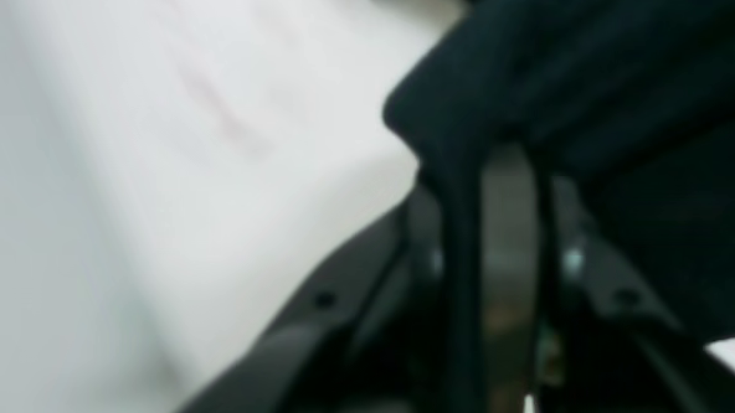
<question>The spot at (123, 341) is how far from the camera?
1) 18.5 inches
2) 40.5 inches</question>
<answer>1</answer>
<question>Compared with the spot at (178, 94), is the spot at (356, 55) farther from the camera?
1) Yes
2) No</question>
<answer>2</answer>
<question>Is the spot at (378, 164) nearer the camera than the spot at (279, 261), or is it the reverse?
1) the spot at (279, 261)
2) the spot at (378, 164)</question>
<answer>2</answer>
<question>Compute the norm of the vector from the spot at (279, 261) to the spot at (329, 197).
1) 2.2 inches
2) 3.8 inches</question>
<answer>1</answer>
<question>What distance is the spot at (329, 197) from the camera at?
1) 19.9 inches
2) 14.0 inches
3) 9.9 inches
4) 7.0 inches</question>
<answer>2</answer>
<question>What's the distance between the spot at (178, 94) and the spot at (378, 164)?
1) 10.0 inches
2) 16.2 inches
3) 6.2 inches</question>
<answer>3</answer>
